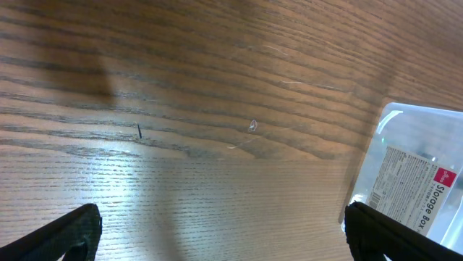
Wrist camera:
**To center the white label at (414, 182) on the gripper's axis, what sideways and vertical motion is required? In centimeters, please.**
right: 15.9 cm; down: 5.7 cm

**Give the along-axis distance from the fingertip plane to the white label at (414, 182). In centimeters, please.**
9.2 cm

